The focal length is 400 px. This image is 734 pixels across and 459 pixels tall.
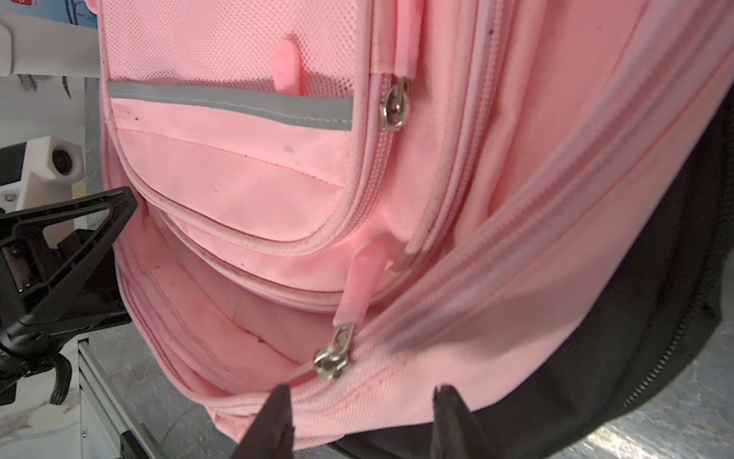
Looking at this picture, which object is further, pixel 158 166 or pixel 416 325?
pixel 158 166

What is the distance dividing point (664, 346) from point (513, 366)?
70 millimetres

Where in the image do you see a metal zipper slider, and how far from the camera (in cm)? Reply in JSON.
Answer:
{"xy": [331, 359], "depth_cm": 11.8}

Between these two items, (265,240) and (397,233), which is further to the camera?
(265,240)

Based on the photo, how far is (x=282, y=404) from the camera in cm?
9.0

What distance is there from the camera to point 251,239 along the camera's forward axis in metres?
0.17

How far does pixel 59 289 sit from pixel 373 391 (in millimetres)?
224

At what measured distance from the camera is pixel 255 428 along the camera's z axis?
0.08 m

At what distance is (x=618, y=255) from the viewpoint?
10.1cm

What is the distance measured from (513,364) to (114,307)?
258 mm

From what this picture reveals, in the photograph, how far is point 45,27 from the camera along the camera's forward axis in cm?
37.1

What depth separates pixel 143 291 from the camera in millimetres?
243

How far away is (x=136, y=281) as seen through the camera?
249 millimetres

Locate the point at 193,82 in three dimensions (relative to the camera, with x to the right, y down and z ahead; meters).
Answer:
(-0.076, -0.061, 0.168)

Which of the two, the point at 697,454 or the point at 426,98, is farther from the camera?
the point at 697,454

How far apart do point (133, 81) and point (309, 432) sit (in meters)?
0.19

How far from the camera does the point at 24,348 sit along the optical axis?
258 mm

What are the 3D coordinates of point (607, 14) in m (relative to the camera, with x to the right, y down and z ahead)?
(0.054, -0.045, 0.086)
